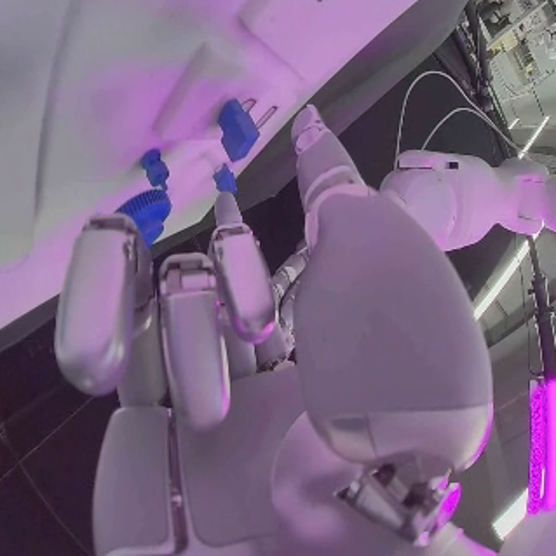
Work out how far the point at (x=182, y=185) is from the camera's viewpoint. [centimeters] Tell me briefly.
The point at (x=182, y=185) is at a depth of 19.9 cm.
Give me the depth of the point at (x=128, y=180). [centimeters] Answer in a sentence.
The z-distance from the camera to the point at (x=128, y=180) is 12.9 cm.
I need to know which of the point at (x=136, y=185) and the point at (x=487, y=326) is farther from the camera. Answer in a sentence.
Comparing the point at (x=136, y=185) with the point at (x=487, y=326), the object at greater depth is the point at (x=487, y=326).
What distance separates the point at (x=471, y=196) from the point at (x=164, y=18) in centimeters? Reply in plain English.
Straight-line distance, the point at (x=471, y=196) to the point at (x=164, y=18): 32.1 cm.
